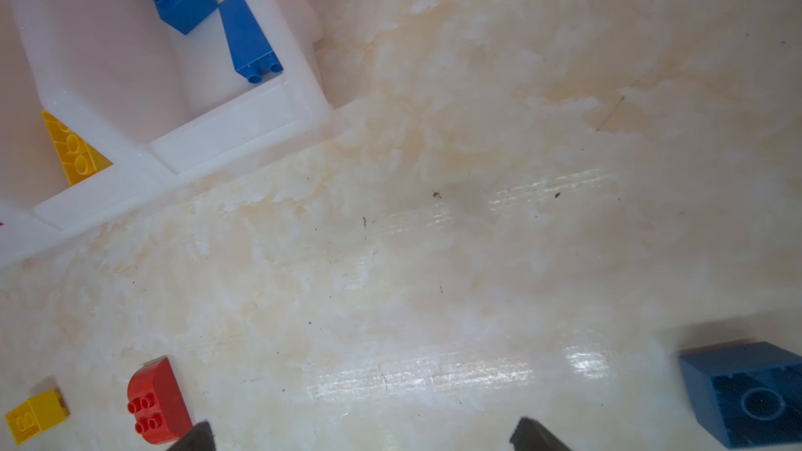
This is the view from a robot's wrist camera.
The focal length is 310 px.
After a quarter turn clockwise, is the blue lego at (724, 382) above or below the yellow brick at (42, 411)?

Below

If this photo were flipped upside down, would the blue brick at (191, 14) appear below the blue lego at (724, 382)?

Yes

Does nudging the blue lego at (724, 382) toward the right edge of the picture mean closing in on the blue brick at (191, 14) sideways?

No

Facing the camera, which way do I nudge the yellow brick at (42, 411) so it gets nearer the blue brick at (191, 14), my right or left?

Left

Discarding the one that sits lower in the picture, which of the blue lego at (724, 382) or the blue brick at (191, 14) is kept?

The blue brick

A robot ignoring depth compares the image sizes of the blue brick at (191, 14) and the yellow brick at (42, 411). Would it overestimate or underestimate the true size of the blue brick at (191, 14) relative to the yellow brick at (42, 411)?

Overestimate

